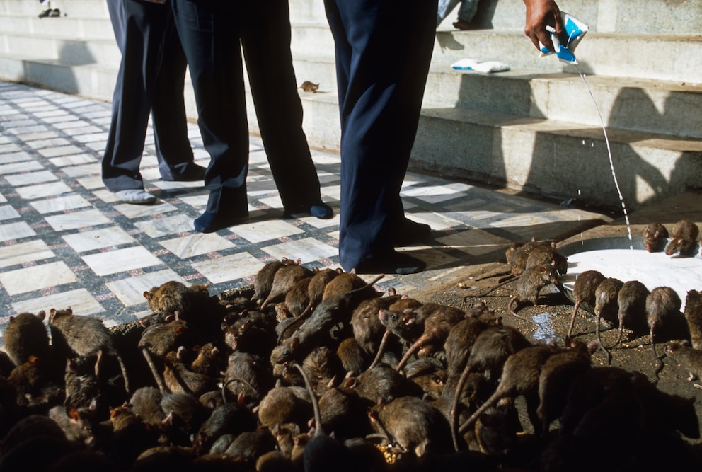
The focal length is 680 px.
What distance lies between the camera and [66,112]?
9141 mm

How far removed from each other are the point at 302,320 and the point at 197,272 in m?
1.12

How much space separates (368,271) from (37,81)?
10788 mm

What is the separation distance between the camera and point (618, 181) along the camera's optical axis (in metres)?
4.76

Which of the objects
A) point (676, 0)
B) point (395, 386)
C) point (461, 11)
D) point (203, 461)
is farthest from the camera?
point (461, 11)

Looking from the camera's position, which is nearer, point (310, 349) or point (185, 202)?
point (310, 349)

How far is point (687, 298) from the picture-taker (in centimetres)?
272

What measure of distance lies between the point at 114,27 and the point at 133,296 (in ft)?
8.98

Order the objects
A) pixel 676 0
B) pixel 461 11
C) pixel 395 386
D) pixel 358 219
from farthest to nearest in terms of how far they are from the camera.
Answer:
1. pixel 461 11
2. pixel 676 0
3. pixel 358 219
4. pixel 395 386

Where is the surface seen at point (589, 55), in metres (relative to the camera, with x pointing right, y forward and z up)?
(2.00, 5.71, 1.51)

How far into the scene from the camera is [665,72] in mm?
5211

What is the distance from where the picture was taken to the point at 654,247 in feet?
11.4

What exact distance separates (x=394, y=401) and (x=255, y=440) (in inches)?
17.9

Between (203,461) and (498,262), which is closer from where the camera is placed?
(203,461)

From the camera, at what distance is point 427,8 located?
335 cm

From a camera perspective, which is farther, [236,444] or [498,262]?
[498,262]

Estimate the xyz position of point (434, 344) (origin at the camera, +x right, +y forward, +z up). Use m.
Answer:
(0.30, 2.45, -0.39)

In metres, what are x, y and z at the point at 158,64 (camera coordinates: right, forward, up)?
(-1.41, 4.97, 1.25)

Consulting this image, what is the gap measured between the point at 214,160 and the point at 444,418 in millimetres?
2788

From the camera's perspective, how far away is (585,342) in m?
2.67

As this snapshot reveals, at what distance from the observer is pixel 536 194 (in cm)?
525

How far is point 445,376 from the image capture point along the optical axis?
2.43m

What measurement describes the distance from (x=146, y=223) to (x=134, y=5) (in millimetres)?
1556
